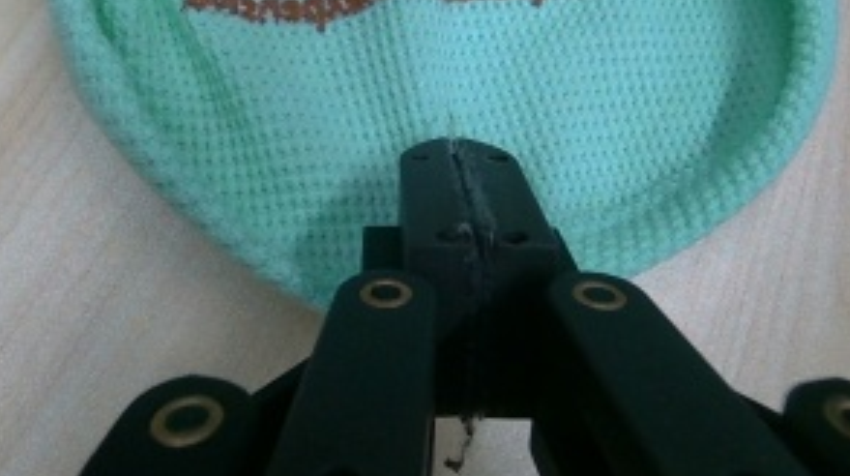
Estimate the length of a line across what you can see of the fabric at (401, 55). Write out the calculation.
Physical size ≈ 14.4 cm
Edge pixels: (68, 55), (831, 55)
Size in the image = 831 − 68 = 763 px
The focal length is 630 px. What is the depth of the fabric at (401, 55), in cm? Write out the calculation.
Depth = focal length × physical size / size in the image = 630 × 14.4 / 763 = 11.9 cm
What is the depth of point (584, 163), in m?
0.10
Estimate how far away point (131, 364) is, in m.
0.10
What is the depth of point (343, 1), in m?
0.11
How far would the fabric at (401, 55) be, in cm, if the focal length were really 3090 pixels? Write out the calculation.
Depth = focal length × physical size / size in the image = 3090 × 14.4 / 763 = 58.3 cm
